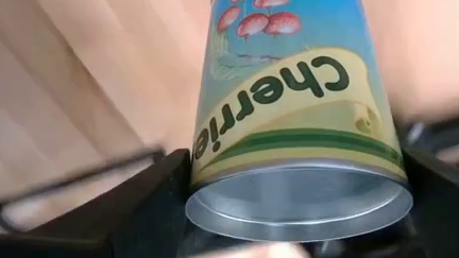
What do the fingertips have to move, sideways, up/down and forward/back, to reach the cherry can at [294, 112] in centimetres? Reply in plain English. 0.3 centimetres left, 2.2 centimetres up and 1.2 centimetres back from the fingertips.
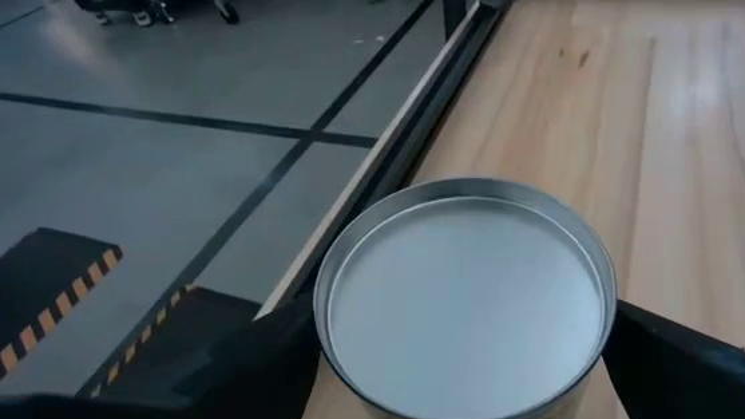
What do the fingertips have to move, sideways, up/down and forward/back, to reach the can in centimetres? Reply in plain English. 0.3 centimetres left, 1.2 centimetres up and 1.8 centimetres back from the fingertips.
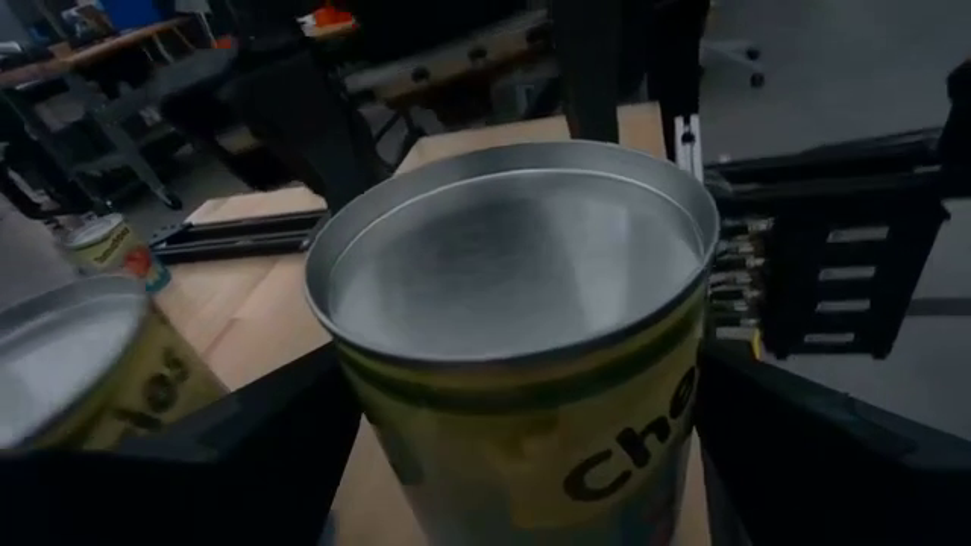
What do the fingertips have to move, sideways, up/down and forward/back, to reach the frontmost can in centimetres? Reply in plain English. 0.5 centimetres left, 1.9 centimetres up and 1.1 centimetres back from the fingertips.
